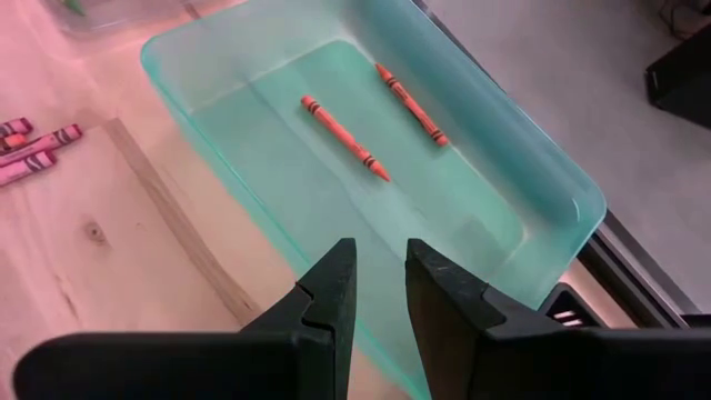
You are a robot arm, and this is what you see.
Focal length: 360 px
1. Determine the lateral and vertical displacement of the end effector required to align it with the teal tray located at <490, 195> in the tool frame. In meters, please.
You'd move 0.102m to the right and 0.047m down.
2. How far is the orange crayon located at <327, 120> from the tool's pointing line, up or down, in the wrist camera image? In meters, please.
A correction of 0.013m up.
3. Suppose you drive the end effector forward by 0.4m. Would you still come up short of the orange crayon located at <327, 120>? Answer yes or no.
No
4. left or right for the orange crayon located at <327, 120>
Left, that's it.
